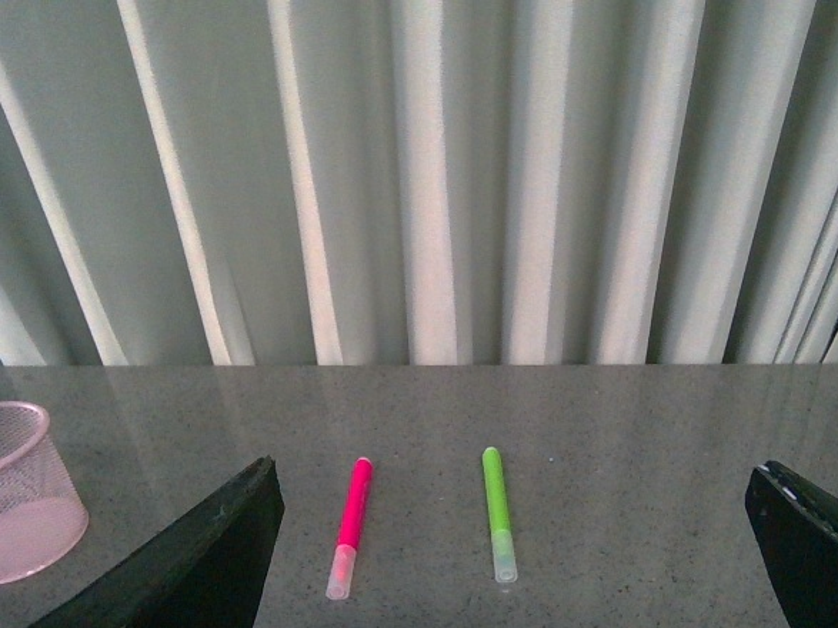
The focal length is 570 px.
Prompt: Is the pink pen at (353, 514) to the gripper's left or to its right? Reply in plain English.
Response: Easy: left.

Prompt: If the hand keeps moving straight where it points, how far until the fingertips are level with the pink pen at (353, 514) in centimeters? Reply in plain English.
Response: 24.5 centimetres ahead.

Prompt: What's the along-axis gap between the gripper tips and the lime-green marker at (500, 521) in centimeters? Reply in plain English.
Response: 23.7 centimetres forward.

Prompt: To get the pink pen at (353, 514) straight ahead of the gripper, up or down in its camera view? Reply in plain English.
Response: Move the hand down.

Prompt: In the picture from the camera on the wrist, what's the up/down difference between the lime-green marker at (500, 521) and the gripper's direction line in centimeters? Reply in plain English.
Response: About 26.5 centimetres down.

